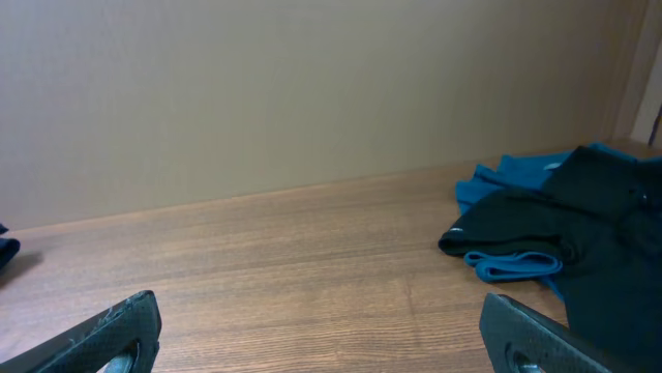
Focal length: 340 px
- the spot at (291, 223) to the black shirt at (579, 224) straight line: 37 centimetres
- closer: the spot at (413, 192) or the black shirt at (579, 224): the black shirt at (579, 224)
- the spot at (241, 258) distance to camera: 46 centimetres
